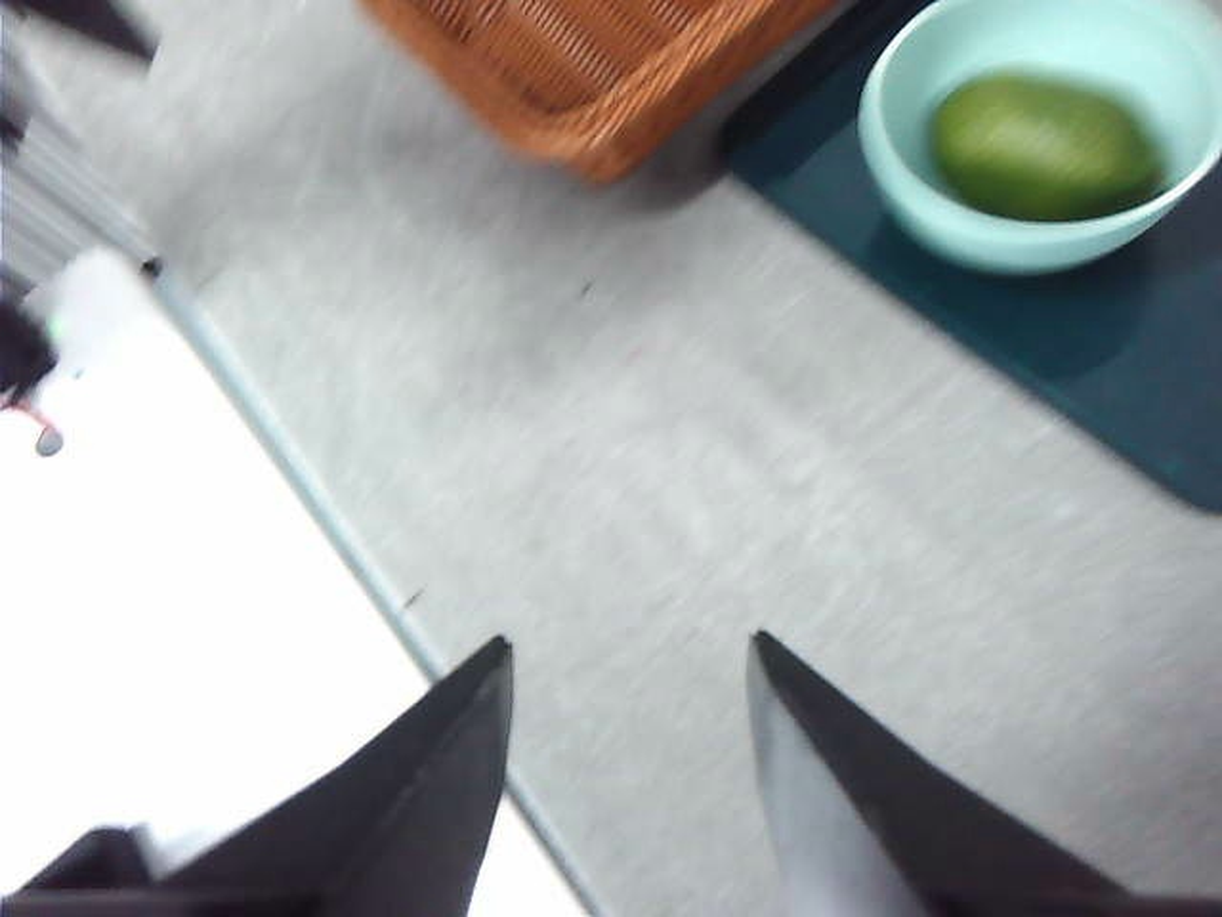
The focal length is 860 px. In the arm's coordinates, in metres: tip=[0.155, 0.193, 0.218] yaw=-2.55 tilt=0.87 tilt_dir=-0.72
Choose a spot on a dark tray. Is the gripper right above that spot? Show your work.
Dark tray: at (1114, 339)
Spot straight below the gripper: (790, 790)
Gap right in the picture ≈ 0.132 m
Gap up in the picture ≈ 0.155 m
Picture right, in the arm's axes = (cos(yaw), sin(yaw)) = (cos(-2.55), sin(-2.55)) = (-0.830, -0.558)
Picture up, in the arm's axes = (-sin(yaw), cos(yaw)) = (0.558, -0.830)
Move = gap right × picture right + gap up × picture up = 0.132 × (-0.830, -0.558) + 0.155 × (0.558, -0.830) = (-0.023, -0.202) m
Target = tip + move = (0.155, 0.193) + (-0.023, -0.202) = (0.132, -0.009) m
Distance to move = √((-0.023)² + (-0.202)²) = 0.203 m
Lined up (within 0.02 m)? 0.203 ≥ 0.02, so no
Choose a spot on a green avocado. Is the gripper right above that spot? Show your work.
Green avocado: at (1033, 148)
Spot straight below the gripper: (790, 790)
Gap right in the picture ≈ 0.107 m
Gap up in the picture ≈ 0.205 m
Picture right, in the arm's axes = (cos(yaw), sin(yaw)) = (cos(-2.55), sin(-2.55)) = (-0.830, -0.558)
Picture up, in the arm's axes = (-sin(yaw), cos(yaw)) = (0.558, -0.830)
Move = gap right × picture right + gap up × picture up = 0.107 × (-0.830, -0.558) + 0.205 × (0.558, -0.830) = (0.026, -0.230) m
Target = tip + move = (0.155, 0.193) + (0.026, -0.230) = (0.181, -0.037) m
Distance to move = √(0.026² + (-0.230)²) = 0.231 m
Lined up (within 0.02 m)? 0.231 ≥ 0.02, so no
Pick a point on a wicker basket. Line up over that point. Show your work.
Wicker basket: at (583, 85)
Spot straight below the gripper: (790, 790)
Gap right in the picture ≈ -0.075 m
Gap up in the picture ≈ 0.330 m
Picture right, in the arm's axes = (cos(yaw), sin(yaw)) = (cos(-2.55), sin(-2.55)) = (-0.830, -0.558)
Picture up, in the arm's axes = (-sin(yaw), cos(yaw)) = (0.558, -0.830)
Move = gap right × picture right + gap up × picture up = -0.075 × (-0.830, -0.558) + 0.330 × (0.558, -0.830) = (0.246, -0.232) m
Target = tip + move = (0.155, 0.193) + (0.246, -0.232) = (0.401, -0.039) m
Distance to move = √(0.246² + (-0.232)²) = 0.338 m
Lined up already (within 0.02 m)? 0.338 ≥ 0.02, so no
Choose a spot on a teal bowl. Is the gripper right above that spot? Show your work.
Teal bowl: at (1152, 52)
Spot straight below the gripper: (790, 790)
Gap right in the picture ≈ 0.158 m
Gap up in the picture ≈ 0.249 m
Picture right, in the arm's axes = (cos(yaw), sin(yaw)) = (cos(-2.55), sin(-2.55)) = (-0.830, -0.558)
Picture up, in the arm's axes = (-sin(yaw), cos(yaw)) = (0.558, -0.830)
Move = gap right × picture right + gap up × picture up = 0.158 × (-0.830, -0.558) + 0.249 × (0.558, -0.830) = (0.008, -0.295) m
Target = tip + move = (0.155, 0.193) + (0.008, -0.295) = (0.163, -0.102) m
Distance to move = √(0.008² + (-0.295)²) = 0.295 m
Lined up (within 0.02 m)? 0.295 ≥ 0.02, so no
